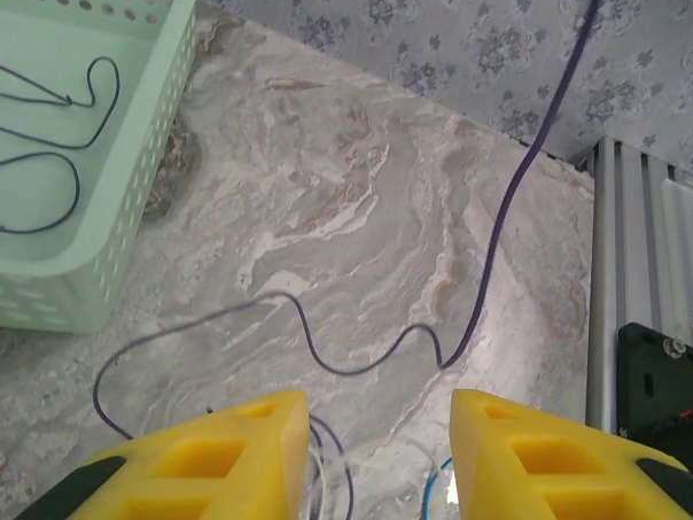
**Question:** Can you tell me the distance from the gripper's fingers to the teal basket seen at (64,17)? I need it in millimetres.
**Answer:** Looks like 378 mm.

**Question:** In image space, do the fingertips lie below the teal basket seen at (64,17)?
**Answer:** Yes.

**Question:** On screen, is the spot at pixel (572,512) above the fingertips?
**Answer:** No.

